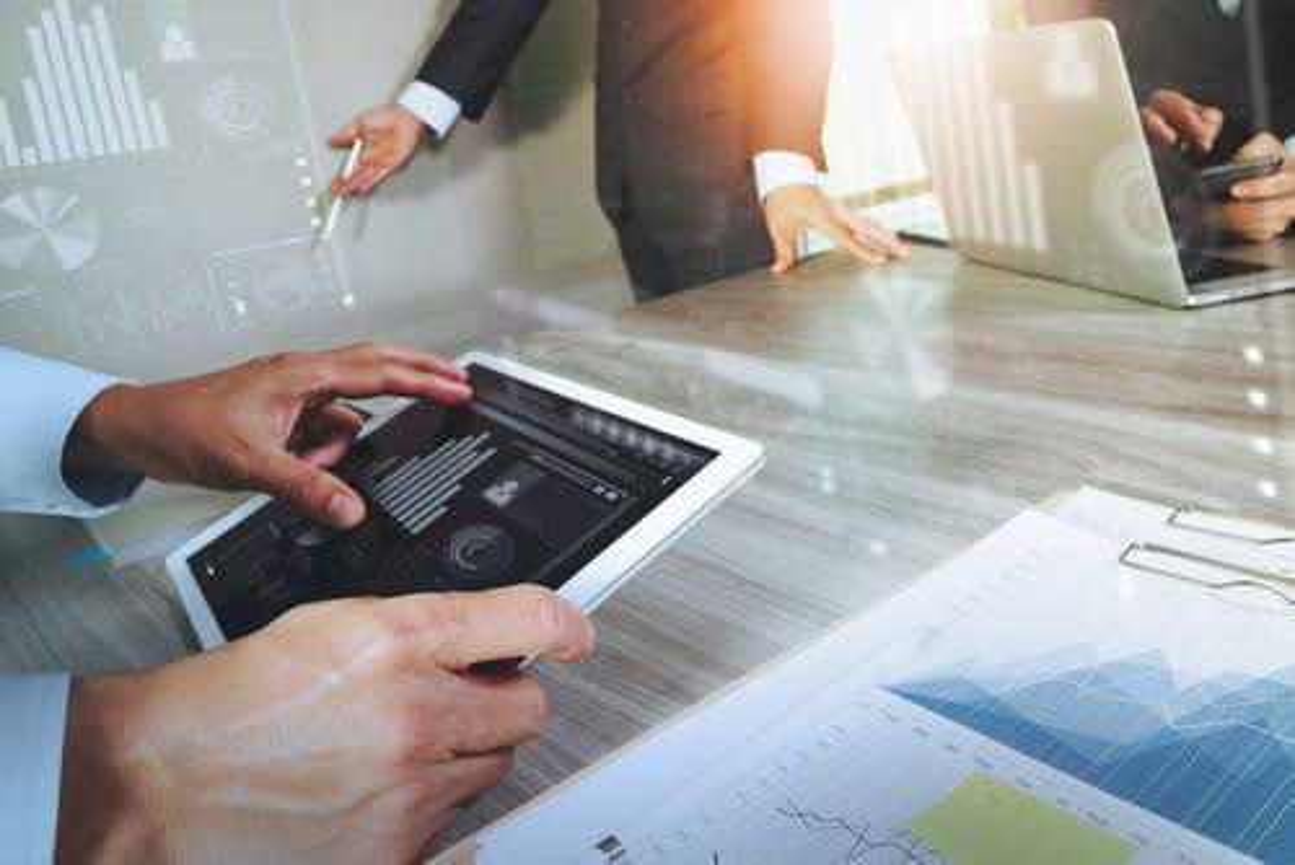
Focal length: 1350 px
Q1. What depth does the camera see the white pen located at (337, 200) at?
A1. 1.48 meters

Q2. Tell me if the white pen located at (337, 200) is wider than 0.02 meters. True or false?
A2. false

